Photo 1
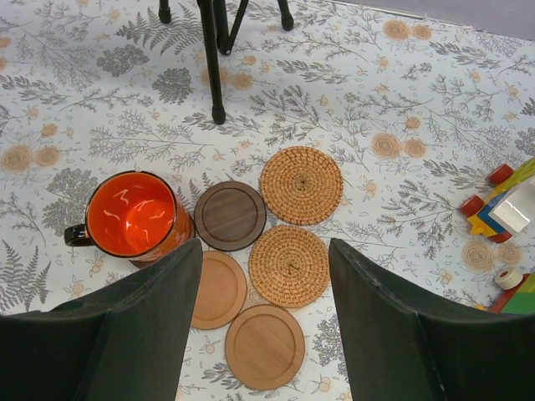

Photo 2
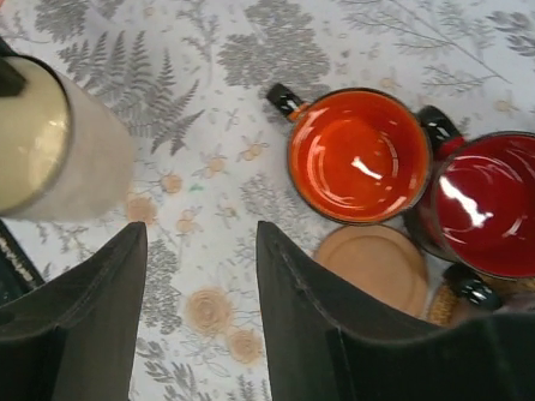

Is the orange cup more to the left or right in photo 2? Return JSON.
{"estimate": "right"}
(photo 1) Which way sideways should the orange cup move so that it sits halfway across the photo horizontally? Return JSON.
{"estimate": "right"}
